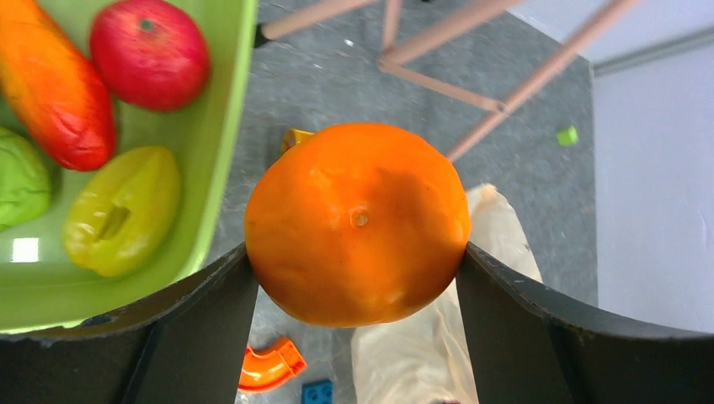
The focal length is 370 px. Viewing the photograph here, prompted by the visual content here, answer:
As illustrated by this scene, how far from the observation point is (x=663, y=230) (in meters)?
0.71

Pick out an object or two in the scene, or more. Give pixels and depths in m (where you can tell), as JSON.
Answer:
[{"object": "blue block", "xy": [317, 392]}, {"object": "red apple", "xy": [150, 52], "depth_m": 0.235}, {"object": "orange-red fruit", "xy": [52, 84], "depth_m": 0.216}, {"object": "yellow-green pear", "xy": [123, 210], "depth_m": 0.238}, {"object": "green fruit", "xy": [21, 178], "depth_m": 0.206}]

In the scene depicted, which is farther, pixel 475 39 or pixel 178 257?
pixel 475 39

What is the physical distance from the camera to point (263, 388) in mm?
331

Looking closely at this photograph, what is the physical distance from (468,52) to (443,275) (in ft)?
1.65

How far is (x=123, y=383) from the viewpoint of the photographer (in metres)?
0.06

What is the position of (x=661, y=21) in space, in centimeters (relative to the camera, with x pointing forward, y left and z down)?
(64.2, -52.9, -32.4)

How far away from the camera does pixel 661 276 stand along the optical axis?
71.1 centimetres

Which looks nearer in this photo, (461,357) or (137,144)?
(137,144)

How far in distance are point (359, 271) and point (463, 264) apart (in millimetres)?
43

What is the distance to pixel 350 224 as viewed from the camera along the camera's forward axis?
113mm

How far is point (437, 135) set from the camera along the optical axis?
0.49 meters

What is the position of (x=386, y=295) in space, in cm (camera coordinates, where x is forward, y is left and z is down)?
(11.4, -0.7, 2.9)

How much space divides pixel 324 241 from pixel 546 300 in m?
0.06

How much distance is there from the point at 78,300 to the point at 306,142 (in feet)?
0.71

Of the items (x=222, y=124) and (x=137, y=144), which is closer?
(x=222, y=124)

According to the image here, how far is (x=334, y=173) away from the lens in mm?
115

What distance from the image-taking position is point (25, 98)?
21.4cm
